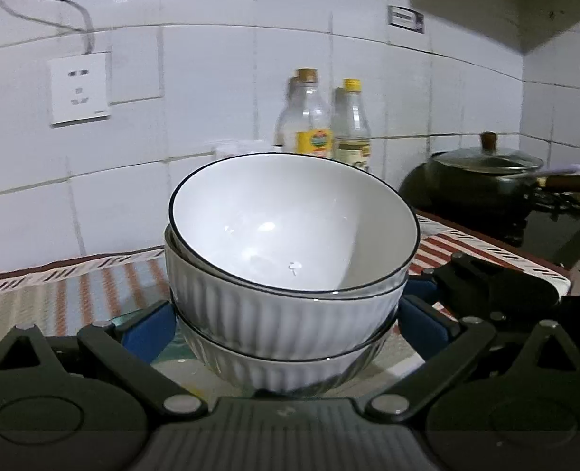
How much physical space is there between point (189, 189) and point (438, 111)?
789 millimetres

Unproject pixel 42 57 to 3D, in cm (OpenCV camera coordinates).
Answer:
(-33.0, -23.3, 34.2)

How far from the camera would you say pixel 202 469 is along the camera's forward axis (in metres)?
0.04

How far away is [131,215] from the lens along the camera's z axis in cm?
49.3

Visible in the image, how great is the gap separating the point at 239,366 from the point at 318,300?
0.140 ft

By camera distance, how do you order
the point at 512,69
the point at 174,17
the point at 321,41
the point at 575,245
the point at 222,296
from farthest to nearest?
the point at 512,69 > the point at 575,245 > the point at 321,41 > the point at 174,17 > the point at 222,296

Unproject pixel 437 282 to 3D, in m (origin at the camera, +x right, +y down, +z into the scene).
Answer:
(0.085, 0.028, 0.191)

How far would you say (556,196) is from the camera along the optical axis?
2.843 ft

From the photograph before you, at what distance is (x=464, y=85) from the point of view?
80.3 cm

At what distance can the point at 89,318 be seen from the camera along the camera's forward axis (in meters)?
0.34

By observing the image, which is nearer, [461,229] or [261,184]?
[261,184]

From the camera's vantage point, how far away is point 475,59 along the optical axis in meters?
0.80

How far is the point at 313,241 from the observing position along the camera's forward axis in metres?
0.21

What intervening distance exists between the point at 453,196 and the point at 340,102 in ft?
0.91

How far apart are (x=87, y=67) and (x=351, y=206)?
1.347 feet

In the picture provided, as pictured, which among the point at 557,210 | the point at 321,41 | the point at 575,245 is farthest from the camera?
the point at 557,210

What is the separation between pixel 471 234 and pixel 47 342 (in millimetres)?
618

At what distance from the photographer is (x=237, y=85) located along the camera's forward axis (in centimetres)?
51.0

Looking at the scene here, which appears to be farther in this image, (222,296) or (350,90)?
(350,90)

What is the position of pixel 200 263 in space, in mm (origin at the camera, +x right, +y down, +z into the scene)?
(-32, 10, 123)

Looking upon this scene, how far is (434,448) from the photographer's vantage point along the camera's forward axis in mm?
47

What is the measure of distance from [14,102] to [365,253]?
474 millimetres

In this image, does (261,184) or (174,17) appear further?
(174,17)
